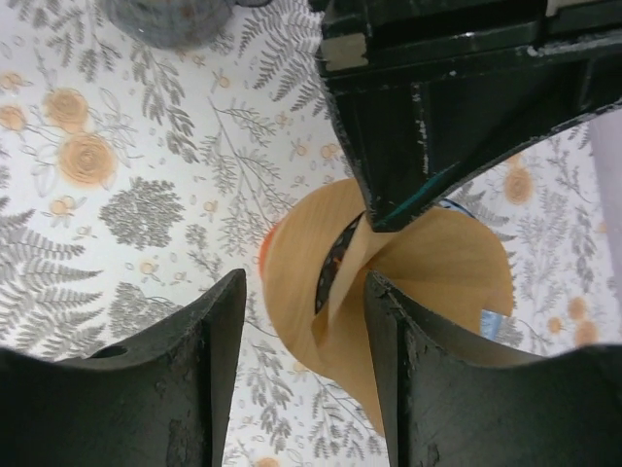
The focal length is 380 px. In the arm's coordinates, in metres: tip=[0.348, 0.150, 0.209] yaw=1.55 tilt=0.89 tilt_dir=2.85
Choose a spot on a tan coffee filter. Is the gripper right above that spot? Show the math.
Tan coffee filter: at (445, 260)
Going straight down, the gripper lands at: (271, 265)
Gap right in the image ~ 0.063 m
Gap up in the image ~ 0.005 m
Image right, in the arm's axes = (cos(yaw), sin(yaw)) = (cos(1.55), sin(1.55)) = (0.021, 1.000)
Image up, in the arm's axes = (-sin(yaw), cos(yaw)) = (-1.000, 0.021)
Move = gap right * image right + gap up * image up = 0.063 * (0.021, 1.000) + 0.005 * (-1.000, 0.021) = (-0.004, 0.063) m
New position = tip + move = (0.348, 0.150) + (-0.004, 0.063) = (0.344, 0.213) m
Length of the move = sqrt((-0.004)**2 + 0.063**2) = 0.063 m
Lined up (within 0.02 m)? 0.063 >= 0.02, so no
